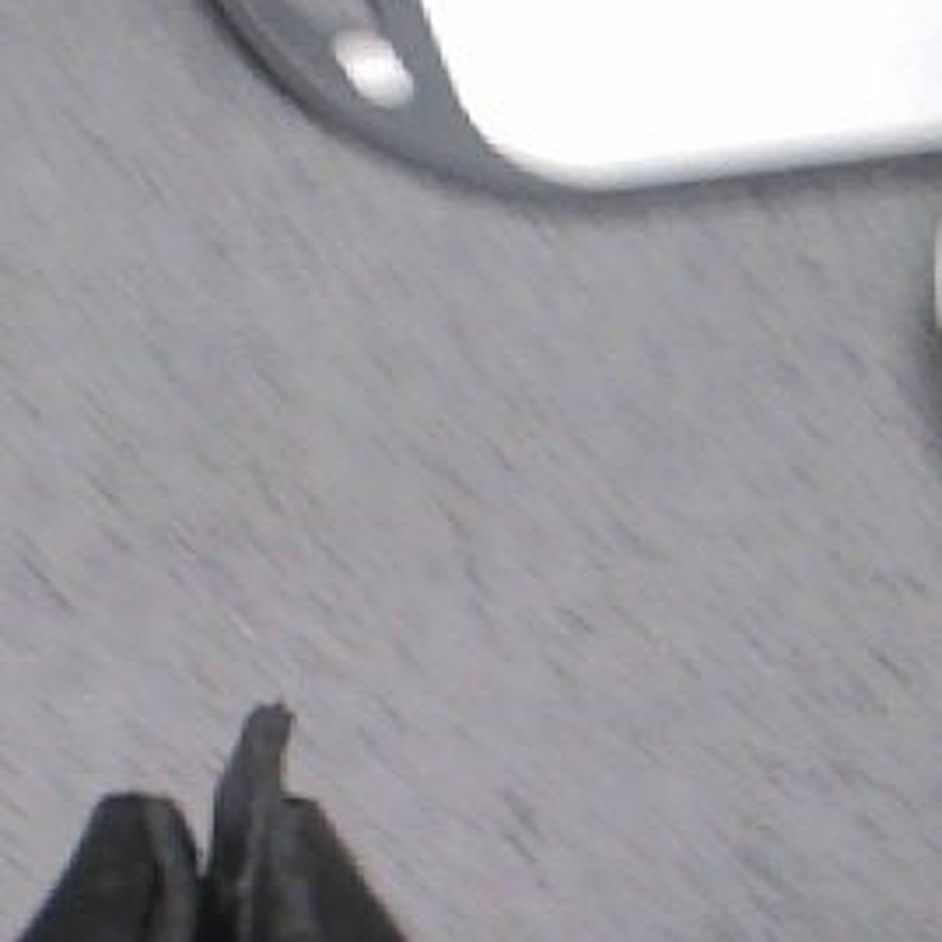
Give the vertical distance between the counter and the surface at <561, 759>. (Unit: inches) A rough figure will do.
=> 0in
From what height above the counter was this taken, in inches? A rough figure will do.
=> 11in
